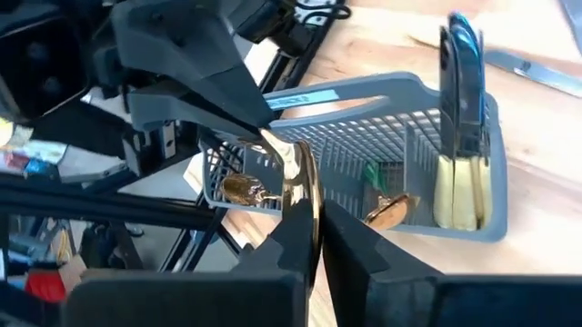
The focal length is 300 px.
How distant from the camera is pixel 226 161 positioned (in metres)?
0.384

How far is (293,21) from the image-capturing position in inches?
18.75

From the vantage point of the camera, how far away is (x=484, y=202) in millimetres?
227

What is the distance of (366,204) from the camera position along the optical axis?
37.1cm

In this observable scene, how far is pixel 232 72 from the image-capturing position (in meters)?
0.148

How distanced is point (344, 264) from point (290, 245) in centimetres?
1.5

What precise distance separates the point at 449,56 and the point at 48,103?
219 millimetres

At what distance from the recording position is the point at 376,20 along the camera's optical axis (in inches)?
18.06

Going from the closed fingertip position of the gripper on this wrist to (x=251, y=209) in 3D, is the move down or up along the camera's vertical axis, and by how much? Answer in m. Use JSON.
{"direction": "down", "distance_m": 0.035}

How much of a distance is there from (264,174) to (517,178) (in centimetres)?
27.0

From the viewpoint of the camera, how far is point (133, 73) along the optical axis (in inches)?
6.57

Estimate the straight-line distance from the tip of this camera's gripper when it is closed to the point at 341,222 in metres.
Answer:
0.026

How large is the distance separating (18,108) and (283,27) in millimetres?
396

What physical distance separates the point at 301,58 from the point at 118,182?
350 mm

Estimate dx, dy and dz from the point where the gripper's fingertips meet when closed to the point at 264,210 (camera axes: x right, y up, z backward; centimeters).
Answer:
(-3.9, -3.5, -22.1)

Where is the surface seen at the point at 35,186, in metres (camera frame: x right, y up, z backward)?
(-0.299, -0.029, -0.345)

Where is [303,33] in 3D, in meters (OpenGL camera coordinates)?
(0.023, 0.216, -0.494)

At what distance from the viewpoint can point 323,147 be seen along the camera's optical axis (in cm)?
31.4

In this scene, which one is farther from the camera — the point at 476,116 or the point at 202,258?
the point at 202,258

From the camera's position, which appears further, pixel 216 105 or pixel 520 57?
pixel 520 57

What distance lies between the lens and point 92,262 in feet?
5.730

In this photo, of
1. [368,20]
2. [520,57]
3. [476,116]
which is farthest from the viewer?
[368,20]

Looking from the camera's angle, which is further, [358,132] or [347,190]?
[347,190]

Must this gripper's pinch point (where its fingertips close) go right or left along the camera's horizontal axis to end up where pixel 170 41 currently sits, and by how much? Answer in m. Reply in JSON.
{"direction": "left", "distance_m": 0.067}

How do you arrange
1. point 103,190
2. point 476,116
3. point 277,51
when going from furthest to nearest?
point 277,51
point 103,190
point 476,116

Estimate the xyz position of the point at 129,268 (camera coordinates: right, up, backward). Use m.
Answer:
(-0.940, -0.625, -1.731)

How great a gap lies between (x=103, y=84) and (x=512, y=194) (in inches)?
14.25
